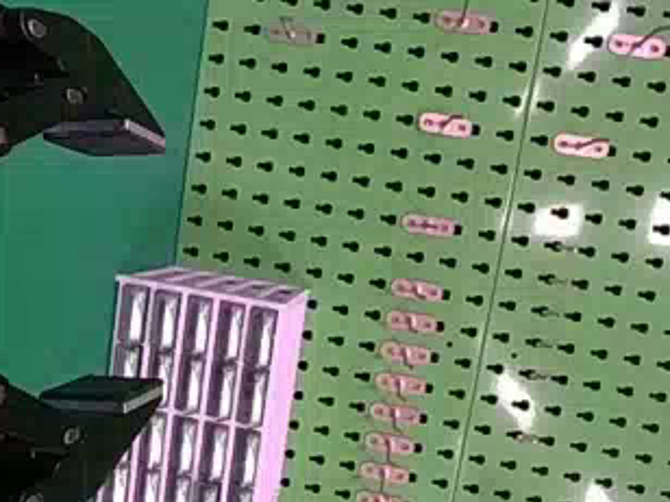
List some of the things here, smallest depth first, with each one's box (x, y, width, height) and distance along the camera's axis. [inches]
- pink pegboard hook: [609, 26, 61, 35], 26.2 in
- pink pegboard hook: [553, 133, 58, 26], 27.0 in
- pink pegboard hook: [418, 113, 58, 26], 27.3 in
- pink pegboard hook: [268, 17, 54, 29], 27.7 in
- pink pegboard hook: [402, 215, 57, 22], 28.0 in
- pink pegboard hook: [392, 278, 52, 24], 28.4 in
- pink pegboard hook: [387, 311, 55, 24], 28.6 in
- pink pegboard hook: [381, 341, 52, 26], 28.8 in
- pink pegboard hook: [376, 374, 55, 22], 28.9 in
- pink pegboard hook: [370, 402, 52, 26], 29.1 in
- pink pegboard hook: [365, 432, 50, 24], 29.3 in
- pink pegboard hook: [359, 463, 52, 22], 29.4 in

